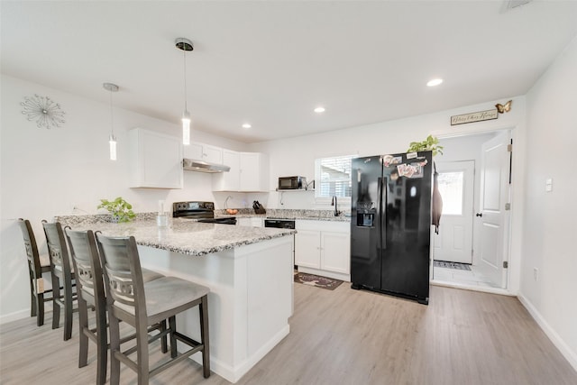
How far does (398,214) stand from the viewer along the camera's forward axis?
2.86 metres

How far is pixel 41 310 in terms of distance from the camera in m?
2.21

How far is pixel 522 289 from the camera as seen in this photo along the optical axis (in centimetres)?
272

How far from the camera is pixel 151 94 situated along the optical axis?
272 cm

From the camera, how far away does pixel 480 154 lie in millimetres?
4176

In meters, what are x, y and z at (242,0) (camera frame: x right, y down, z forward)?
(-0.28, -1.17, 1.42)

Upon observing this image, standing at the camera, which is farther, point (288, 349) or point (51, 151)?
point (51, 151)

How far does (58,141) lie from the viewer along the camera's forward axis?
2.62 meters

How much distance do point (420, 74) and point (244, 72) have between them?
170 centimetres

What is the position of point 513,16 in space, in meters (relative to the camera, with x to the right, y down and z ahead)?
(1.48, -1.16, 1.54)

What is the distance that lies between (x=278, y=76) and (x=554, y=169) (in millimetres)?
2666

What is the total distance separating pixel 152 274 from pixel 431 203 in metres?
2.88

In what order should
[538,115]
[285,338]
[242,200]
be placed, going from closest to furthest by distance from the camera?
[285,338], [538,115], [242,200]

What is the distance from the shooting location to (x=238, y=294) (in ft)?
5.13

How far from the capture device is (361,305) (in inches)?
105

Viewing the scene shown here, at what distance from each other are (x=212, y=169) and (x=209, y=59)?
81.8 inches

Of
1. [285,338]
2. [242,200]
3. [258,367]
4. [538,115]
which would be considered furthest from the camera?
[242,200]

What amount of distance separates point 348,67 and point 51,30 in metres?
2.30

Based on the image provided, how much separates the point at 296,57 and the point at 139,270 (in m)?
1.95

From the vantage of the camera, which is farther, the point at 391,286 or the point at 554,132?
the point at 391,286

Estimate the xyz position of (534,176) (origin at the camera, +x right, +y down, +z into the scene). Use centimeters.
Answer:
(264, -17, 251)

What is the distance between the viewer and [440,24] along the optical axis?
5.29 ft

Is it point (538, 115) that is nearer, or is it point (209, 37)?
point (209, 37)
